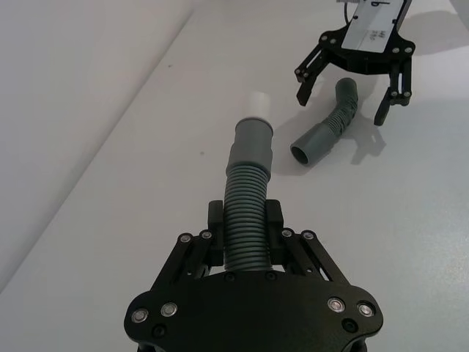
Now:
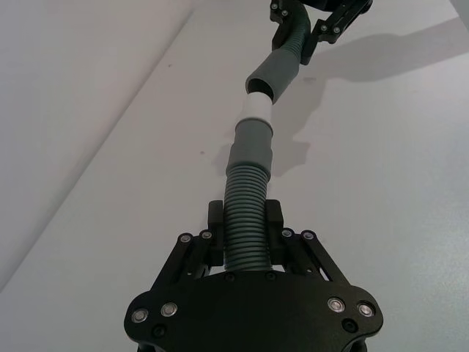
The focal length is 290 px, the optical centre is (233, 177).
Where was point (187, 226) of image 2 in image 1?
[188, 226]
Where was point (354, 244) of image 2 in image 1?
[355, 245]
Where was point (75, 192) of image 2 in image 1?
[77, 194]
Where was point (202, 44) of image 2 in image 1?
[202, 44]
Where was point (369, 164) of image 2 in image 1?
[370, 165]
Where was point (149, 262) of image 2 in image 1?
[152, 264]
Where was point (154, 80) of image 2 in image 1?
[154, 80]
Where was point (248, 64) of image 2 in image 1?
[248, 65]
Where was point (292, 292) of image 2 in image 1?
on the gripper
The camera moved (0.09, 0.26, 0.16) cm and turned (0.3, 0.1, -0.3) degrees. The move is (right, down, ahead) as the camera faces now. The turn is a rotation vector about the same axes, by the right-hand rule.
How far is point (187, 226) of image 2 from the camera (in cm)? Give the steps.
In image 1: (188, 226)
Lens distortion: small
Without the rotation = (188, 226) rotated by (-0.3, -0.1, 0.3) degrees = (187, 227)
Parallax in y = 227 − 226 = 1 px, too small to triangulate
Depth by eye ≈ 24.7 cm
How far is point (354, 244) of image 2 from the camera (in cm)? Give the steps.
In image 1: (355, 245)
Lens distortion: small
Without the rotation = (355, 245) rotated by (-0.3, -0.1, 0.3) degrees = (354, 247)
Parallax in y = 247 − 244 = 3 px, too small to triangulate
Depth by eye ≈ 21.7 cm
